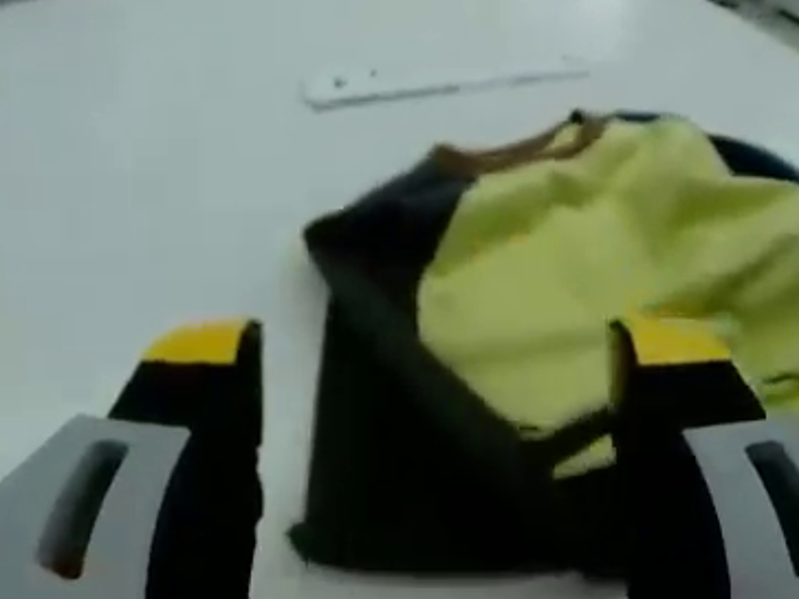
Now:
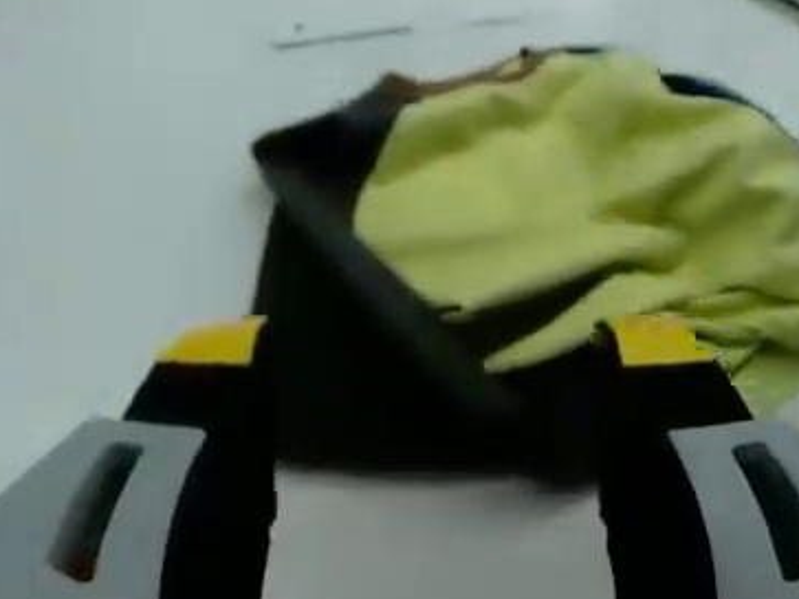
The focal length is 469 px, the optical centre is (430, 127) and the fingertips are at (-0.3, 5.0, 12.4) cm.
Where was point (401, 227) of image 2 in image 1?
[464, 327]
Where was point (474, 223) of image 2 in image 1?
[536, 318]
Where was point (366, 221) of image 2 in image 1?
[428, 320]
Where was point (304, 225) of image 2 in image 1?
[369, 332]
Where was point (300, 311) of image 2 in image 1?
[357, 413]
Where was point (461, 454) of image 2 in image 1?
[517, 556]
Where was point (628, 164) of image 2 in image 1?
[689, 250]
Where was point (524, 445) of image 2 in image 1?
[577, 544]
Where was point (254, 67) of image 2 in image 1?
[292, 124]
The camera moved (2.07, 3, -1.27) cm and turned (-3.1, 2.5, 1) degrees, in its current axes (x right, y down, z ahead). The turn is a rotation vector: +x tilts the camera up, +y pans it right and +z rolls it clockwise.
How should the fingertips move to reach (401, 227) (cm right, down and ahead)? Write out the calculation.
In image 1: (464, 327)
Lens distortion: too large to triangulate
Depth by eye ≈ 21.1 cm
Right of the camera = (x - centre x) * depth / focal length = (401 - 430) * 21.1 / 469 = -1.3 cm
Down from the camera = (y - centre y) * depth / focal length = (227 - 127) * 21.1 / 469 = 4.5 cm
From the fingertips = (right, down, depth) - fingertips = (-1.3, 4.5, 21.1) - (-0.3, 5.0, 12.4) = (-1.0, -0.5, 8.7) cm
Would closing now pinch that exact spot? no
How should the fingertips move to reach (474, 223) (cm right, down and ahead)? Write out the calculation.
In image 1: (536, 318)
Lens distortion: too large to triangulate
Depth by eye ≈ 21.8 cm
Right of the camera = (x - centre x) * depth / focal length = (474 - 430) * 21.8 / 469 = 2.0 cm
Down from the camera = (y - centre y) * depth / focal length = (223 - 127) * 21.8 / 469 = 4.5 cm
From the fingertips = (right, down, depth) - fingertips = (2.0, 4.5, 21.8) - (-0.3, 5.0, 12.4) = (2.3, -0.5, 9.4) cm
Would closing now pinch that exact spot? no
